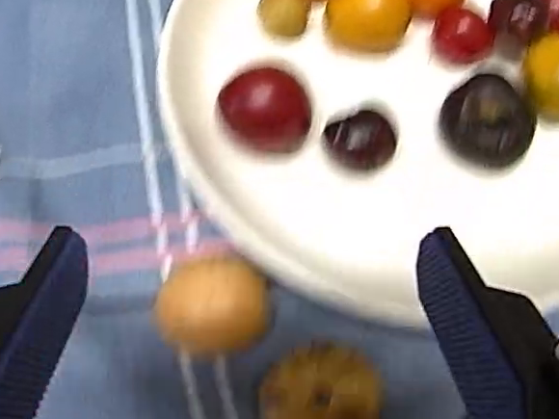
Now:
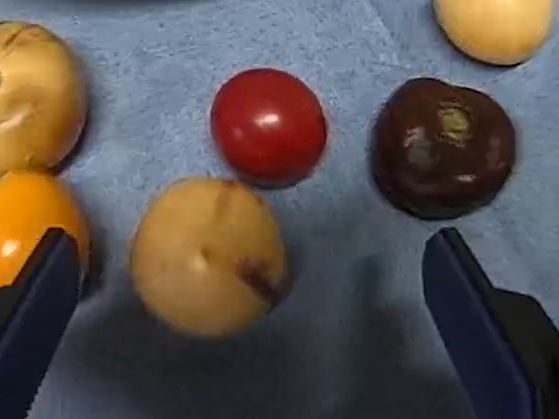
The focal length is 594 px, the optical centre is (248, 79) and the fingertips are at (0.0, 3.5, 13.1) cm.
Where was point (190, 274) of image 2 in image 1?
out of view
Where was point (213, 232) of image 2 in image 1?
out of view
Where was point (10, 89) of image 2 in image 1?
[337, 408]
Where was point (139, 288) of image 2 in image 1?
out of view
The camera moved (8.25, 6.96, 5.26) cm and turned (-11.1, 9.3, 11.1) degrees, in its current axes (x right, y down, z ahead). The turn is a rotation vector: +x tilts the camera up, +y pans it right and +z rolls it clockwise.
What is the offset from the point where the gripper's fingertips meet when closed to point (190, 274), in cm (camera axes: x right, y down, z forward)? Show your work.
Match in image 1: out of view, so can't triangulate
Depth by eye ≈ 13.3 cm
Right of the camera ≈ -1.4 cm
Down from the camera ≈ 4.6 cm
Offset = (right, down, depth) - fingertips = (-1.4, 4.6, 13.3) - (0.0, 3.5, 13.1) = (-1.4, 1.1, 0.2) cm
Would closing now pinch that exact spot? maybe
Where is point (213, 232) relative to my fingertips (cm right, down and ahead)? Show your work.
Match in image 1: out of view, so can't triangulate
Depth by eye ≈ 13.6 cm
Right of the camera = (x - centre x) · depth / focal length = (213 - 248) · 13.6 / 594 = -0.8 cm
Down from the camera = (y - centre y) · depth / focal length = (232 - 79) · 13.6 / 594 = 3.5 cm
Offset = (right, down, depth) - fingertips = (-0.8, 3.5, 13.6) - (0.0, 3.5, 13.1) = (-0.8, 0.0, 0.5) cm
Would closing now pinch that exact spot? maybe
